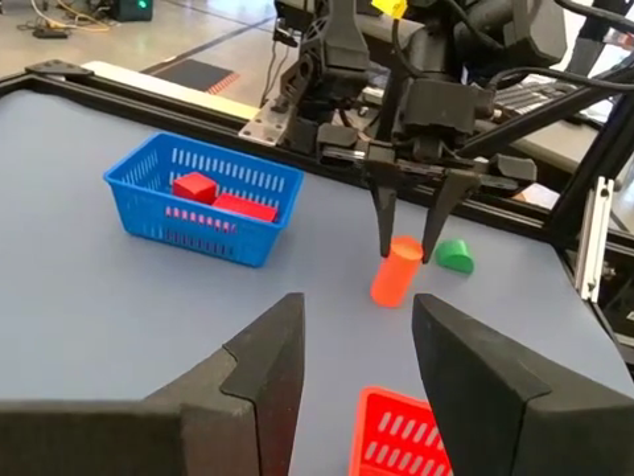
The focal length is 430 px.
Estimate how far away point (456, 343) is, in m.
0.08
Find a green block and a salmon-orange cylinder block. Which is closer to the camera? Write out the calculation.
Green block: at (453, 255), depth ~ 45.9 cm
Salmon-orange cylinder block: at (396, 275), depth ~ 37.5 cm
Depths: 37.5 < 45.9
Answer: salmon-orange cylinder block
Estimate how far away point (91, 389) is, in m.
0.26
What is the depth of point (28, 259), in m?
0.33
